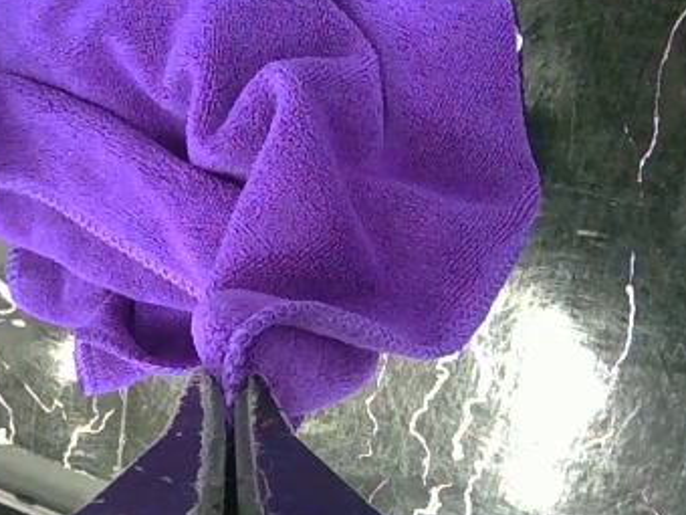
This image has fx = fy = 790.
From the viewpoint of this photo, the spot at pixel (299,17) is twenty-three centimetres away.
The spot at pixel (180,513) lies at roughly eight centimetres from the camera.
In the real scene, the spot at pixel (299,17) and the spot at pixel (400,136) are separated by four centimetres, point to point.
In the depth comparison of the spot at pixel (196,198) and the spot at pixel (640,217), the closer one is the spot at pixel (196,198).
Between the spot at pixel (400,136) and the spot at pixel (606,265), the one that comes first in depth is the spot at pixel (400,136).
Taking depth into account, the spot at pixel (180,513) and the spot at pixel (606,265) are twenty-one centimetres apart.
